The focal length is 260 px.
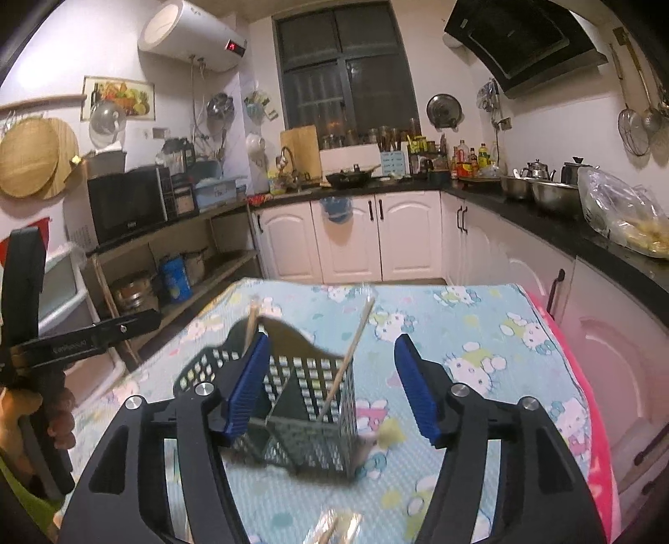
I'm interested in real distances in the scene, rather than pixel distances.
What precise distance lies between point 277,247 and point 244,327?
156.9 cm

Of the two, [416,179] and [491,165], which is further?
[416,179]

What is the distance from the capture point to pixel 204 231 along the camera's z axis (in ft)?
5.632

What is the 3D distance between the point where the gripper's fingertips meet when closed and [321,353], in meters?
0.113

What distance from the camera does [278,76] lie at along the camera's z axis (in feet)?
5.738

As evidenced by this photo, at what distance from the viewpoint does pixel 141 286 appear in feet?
2.654

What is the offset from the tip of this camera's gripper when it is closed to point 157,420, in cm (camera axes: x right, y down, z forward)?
(-5.7, 0.9, -7.2)

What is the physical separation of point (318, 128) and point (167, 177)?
1505 mm

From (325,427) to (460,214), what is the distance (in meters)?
1.163

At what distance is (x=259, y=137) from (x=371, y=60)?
1214mm

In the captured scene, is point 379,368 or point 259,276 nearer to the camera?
point 379,368

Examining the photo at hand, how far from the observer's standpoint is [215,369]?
0.895 ft

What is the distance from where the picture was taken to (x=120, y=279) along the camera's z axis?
2.748ft

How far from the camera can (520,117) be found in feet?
3.289

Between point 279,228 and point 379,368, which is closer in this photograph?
point 379,368

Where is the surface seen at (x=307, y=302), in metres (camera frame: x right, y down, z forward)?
(-0.059, 0.063, 0.596)

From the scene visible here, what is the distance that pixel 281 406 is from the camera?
0.209 metres

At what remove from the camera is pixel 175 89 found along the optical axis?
1191 millimetres

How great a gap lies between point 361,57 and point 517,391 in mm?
2516

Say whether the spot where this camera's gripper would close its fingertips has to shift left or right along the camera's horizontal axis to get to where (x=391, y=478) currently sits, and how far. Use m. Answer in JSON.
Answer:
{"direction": "right", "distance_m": 0.060}

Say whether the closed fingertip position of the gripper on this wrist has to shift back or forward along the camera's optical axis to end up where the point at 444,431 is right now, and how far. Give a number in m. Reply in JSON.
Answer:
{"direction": "back", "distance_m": 0.071}

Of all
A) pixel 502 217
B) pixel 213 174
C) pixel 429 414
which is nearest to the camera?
pixel 429 414

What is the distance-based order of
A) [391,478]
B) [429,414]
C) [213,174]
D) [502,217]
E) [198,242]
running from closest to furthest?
1. [429,414]
2. [391,478]
3. [502,217]
4. [213,174]
5. [198,242]

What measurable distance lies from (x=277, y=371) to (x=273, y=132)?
2.221 meters

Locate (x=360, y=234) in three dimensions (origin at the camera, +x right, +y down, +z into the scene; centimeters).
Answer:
(18.1, -26.5, 162.2)

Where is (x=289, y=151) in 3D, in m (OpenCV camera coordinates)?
(-0.329, -0.966, 1.814)

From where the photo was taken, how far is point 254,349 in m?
0.101
